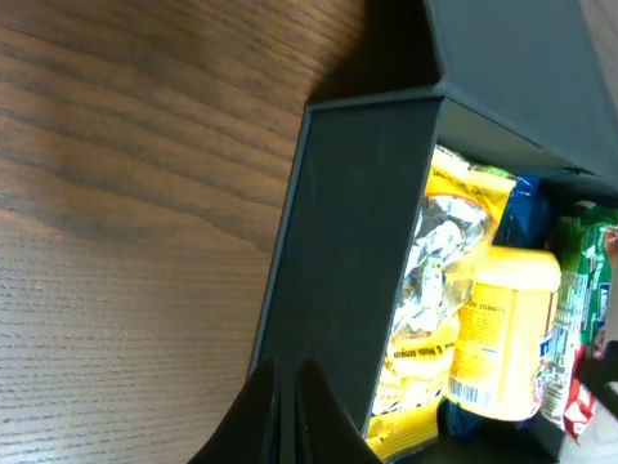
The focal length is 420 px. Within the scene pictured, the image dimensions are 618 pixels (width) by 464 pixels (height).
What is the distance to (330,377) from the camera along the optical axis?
17.6cm

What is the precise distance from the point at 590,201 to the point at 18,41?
31.1 cm

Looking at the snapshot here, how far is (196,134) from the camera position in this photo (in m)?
0.181

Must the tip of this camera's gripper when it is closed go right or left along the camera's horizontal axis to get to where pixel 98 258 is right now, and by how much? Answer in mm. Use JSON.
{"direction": "left", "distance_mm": 80}

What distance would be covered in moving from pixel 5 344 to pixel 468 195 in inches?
8.49

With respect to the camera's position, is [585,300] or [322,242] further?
[585,300]

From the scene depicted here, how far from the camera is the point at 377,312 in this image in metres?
0.163

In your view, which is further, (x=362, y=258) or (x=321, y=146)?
(x=321, y=146)

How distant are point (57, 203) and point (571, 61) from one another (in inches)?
11.20

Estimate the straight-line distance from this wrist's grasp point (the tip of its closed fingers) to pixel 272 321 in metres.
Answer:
0.120

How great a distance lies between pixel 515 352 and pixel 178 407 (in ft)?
0.576

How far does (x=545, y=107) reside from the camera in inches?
8.18

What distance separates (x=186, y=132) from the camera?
17.8cm

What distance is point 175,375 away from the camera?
0.196m

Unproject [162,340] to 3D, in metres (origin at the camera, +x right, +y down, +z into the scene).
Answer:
(-0.068, 0.050, 0.189)

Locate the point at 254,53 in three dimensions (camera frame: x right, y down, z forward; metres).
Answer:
(-0.025, -0.082, 0.190)

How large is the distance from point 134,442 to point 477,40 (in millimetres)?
237

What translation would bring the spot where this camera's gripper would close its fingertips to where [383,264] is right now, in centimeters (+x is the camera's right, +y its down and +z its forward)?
(3.5, -2.1, 7.1)

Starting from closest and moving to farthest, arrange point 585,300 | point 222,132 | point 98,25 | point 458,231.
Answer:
1. point 98,25
2. point 222,132
3. point 458,231
4. point 585,300

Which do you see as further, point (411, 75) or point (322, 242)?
point (411, 75)

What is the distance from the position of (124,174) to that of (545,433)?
0.287 meters

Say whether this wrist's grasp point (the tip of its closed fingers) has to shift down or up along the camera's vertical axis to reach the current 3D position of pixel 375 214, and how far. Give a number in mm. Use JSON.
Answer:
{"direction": "up", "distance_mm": 41}

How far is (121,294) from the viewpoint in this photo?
174 millimetres

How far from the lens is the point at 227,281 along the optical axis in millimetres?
203

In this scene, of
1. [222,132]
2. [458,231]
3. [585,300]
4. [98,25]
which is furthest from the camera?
[585,300]

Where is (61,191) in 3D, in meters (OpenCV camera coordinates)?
(-0.095, -0.016, 0.154)

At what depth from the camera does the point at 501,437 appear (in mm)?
272
